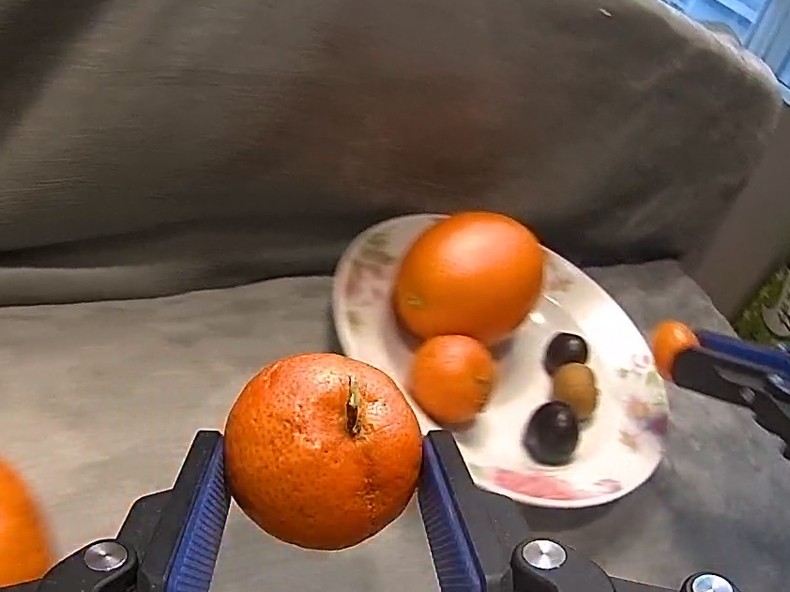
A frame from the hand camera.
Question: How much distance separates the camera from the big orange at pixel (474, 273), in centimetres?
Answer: That's 24.2 centimetres.

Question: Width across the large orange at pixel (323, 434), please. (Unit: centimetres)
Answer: Roughly 3.8 centimetres.

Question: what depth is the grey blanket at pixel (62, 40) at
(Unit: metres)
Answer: About 0.174 metres.

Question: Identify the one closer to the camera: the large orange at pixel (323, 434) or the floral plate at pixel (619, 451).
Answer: It looks like the large orange is nearer.

